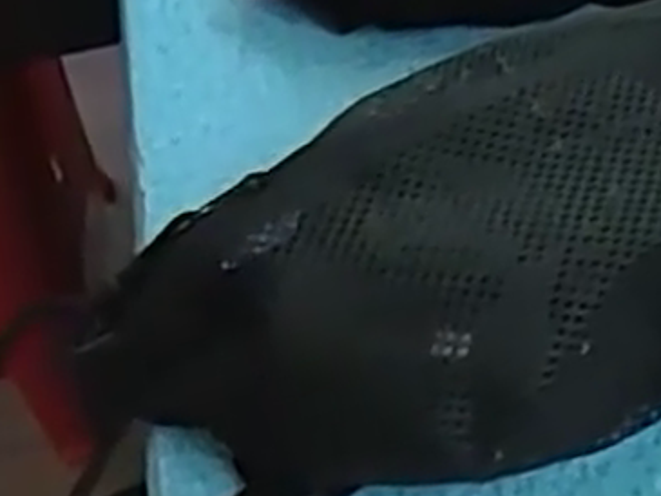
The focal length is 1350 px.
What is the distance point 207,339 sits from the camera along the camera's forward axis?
1.310ft

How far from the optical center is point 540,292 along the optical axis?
370mm

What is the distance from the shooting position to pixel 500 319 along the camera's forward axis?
37.0 centimetres

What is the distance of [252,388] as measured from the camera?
39.2cm

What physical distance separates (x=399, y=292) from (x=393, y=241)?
1.5 cm

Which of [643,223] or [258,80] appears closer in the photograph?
[643,223]

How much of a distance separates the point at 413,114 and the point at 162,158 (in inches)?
5.40

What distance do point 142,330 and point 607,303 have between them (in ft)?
0.452

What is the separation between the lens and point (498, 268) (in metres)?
0.373

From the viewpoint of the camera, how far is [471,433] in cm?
36.9

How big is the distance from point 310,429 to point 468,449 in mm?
45

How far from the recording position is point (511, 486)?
41.7 centimetres

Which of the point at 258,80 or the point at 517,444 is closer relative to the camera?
the point at 517,444

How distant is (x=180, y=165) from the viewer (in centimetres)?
50.8

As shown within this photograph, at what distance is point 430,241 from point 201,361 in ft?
0.250

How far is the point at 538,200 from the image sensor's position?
15.06 inches

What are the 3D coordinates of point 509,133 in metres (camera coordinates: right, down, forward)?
(0.053, -0.034, 0.393)

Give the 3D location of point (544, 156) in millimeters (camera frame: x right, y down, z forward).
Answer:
(62, -26, 389)

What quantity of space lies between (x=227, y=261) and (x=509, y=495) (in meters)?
0.112

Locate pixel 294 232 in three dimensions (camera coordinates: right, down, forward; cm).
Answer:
(-1.0, -0.5, 39.5)
